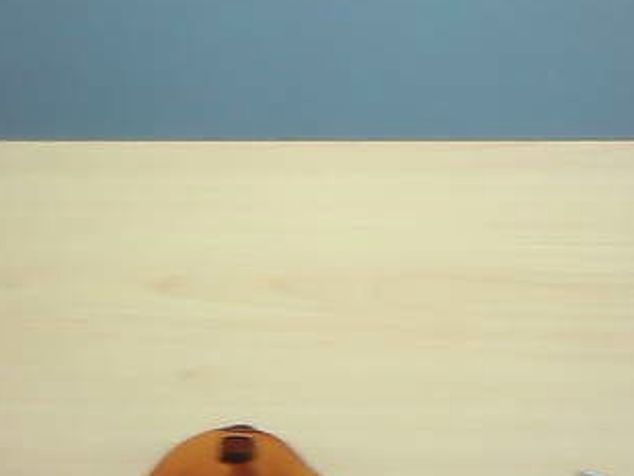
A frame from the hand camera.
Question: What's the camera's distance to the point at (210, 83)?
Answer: approximately 189.7 cm

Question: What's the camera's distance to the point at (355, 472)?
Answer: approximately 43.8 cm

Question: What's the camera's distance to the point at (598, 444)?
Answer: approximately 44.7 cm

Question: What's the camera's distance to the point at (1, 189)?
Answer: approximately 67.8 cm

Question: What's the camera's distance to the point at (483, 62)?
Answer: approximately 189.8 cm

